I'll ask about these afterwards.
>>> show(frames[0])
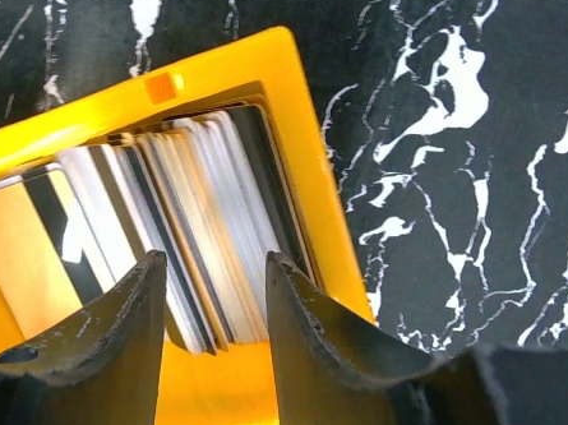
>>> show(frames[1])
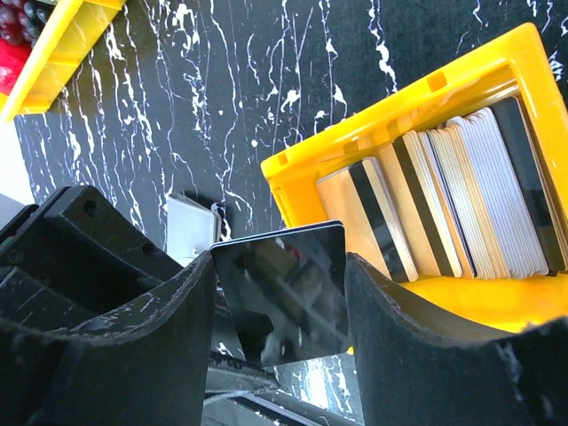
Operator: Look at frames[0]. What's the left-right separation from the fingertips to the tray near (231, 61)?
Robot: I'd say 4 mm to the right.
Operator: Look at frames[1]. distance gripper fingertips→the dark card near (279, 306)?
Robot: About 22 mm straight-line.
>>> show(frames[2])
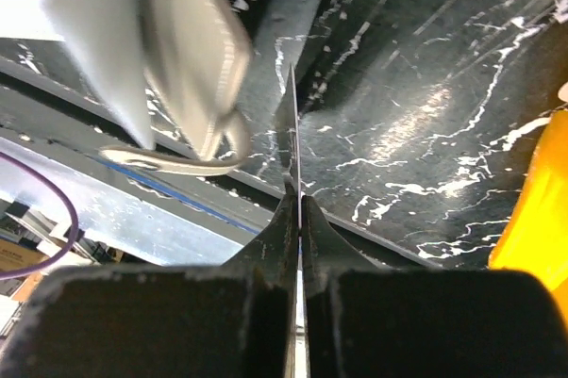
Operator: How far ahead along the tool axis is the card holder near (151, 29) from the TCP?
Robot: 35 mm in the pointing direction.
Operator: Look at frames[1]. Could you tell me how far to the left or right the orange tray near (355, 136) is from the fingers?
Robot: 36 mm to the right, roughly.
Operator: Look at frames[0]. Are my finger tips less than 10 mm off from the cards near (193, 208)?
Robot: no
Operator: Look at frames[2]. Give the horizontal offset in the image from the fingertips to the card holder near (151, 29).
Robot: For the card holder near (151, 29): 52 mm to the left.
